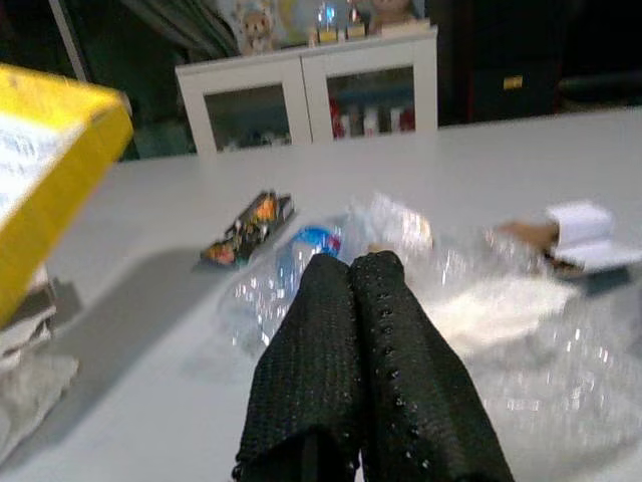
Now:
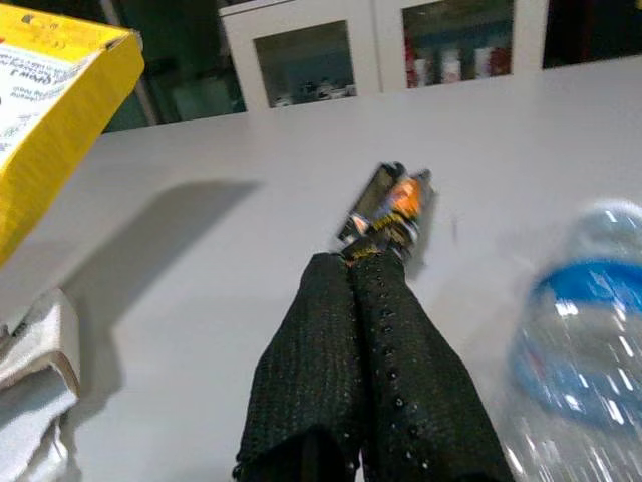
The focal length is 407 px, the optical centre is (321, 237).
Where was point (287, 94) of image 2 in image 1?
[235, 140]
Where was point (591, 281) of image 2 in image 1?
[301, 239]
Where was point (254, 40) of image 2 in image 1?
[204, 96]
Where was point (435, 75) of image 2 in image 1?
[358, 129]
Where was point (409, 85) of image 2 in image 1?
[335, 136]
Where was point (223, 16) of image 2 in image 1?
[178, 74]
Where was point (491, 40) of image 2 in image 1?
[399, 103]
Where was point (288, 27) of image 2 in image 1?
[233, 86]
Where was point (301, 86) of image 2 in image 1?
[247, 133]
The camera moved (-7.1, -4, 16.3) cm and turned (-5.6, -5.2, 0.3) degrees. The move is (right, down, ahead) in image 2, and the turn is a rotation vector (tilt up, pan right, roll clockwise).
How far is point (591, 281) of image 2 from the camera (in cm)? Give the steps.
In image 1: (301, 239)
Lens distortion: small
With the camera's turn undone = (301, 239) rotated by (5.6, 5.2, -0.3) degrees = (338, 199)
Shift in x = 338 - 591 = -253 px
Pixels from centre = 338 - 321 = 17 px
Depth = (focal length × move right - pixels from centre × move ahead) / shift = (407 × (-7.1) - 17 × 16.3) / (-253) = (-2889.7 - 277.1) / (-253) = -3166.8 / (-253) = 12.5 cm
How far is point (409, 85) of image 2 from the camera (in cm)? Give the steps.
In image 1: (335, 136)
Lens distortion: small
With the camera's turn undone = (335, 136) rotated by (5.6, 5.2, -0.3) degrees = (373, 91)
Shift in x = 373 - 409 = -36 px
Pixels from centre = 373 - 321 = 52 px
Depth = (focal length × move right - pixels from centre × move ahead) / shift = (407 × (-7.1) - 52 × 16.3) / (-36) = (-2889.7 - 847.6) / (-36) = -3737.3 / (-36) = 103.8 cm
